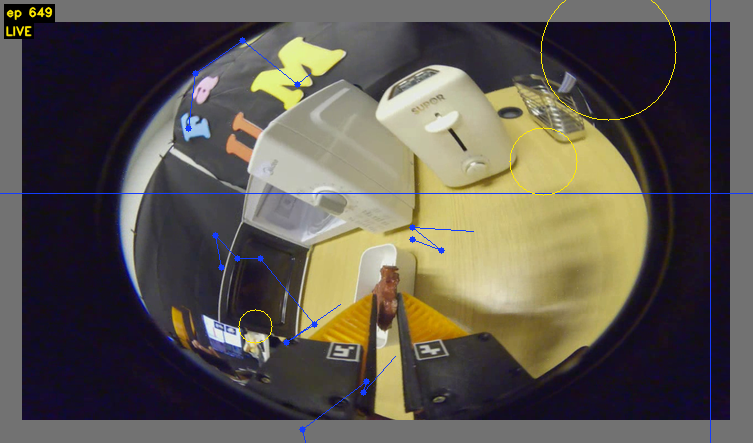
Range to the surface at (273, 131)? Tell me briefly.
It's 5.2 inches away.
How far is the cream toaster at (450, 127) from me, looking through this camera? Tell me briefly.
Somewhere near 5.3 inches.
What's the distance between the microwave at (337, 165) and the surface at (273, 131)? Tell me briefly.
Just about 3.4 inches.
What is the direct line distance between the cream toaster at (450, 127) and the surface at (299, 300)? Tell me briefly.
Straight line: 22.7 inches.
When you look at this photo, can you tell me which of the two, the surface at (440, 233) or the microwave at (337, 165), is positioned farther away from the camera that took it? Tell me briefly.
The surface at (440, 233) lies farther out.
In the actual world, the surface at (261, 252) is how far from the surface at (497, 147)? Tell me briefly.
23.4 inches or so.
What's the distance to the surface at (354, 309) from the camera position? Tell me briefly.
Somewhere near 4.4 inches.
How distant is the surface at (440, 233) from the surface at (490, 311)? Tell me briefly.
5.3 inches
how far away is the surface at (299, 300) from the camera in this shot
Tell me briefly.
17.9 inches.
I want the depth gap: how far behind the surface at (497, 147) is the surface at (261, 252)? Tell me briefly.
Roughly 11.4 inches.
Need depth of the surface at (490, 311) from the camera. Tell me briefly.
About 5.5 inches from the camera.
